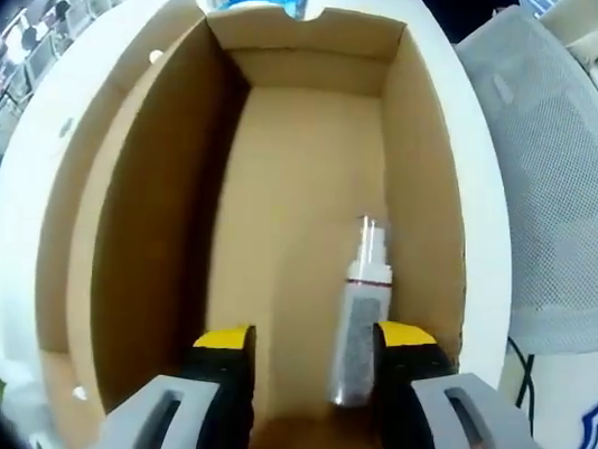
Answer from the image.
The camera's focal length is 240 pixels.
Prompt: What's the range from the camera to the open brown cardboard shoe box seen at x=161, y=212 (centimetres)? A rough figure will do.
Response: roughly 13cm

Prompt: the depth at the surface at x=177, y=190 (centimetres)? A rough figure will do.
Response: roughly 14cm

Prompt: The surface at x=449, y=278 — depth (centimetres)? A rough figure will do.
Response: roughly 8cm

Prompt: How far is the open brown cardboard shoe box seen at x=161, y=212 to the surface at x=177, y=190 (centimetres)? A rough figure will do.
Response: roughly 2cm

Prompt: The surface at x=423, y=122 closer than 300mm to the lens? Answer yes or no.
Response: yes

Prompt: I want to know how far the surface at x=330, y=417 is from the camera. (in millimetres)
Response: roughly 128mm

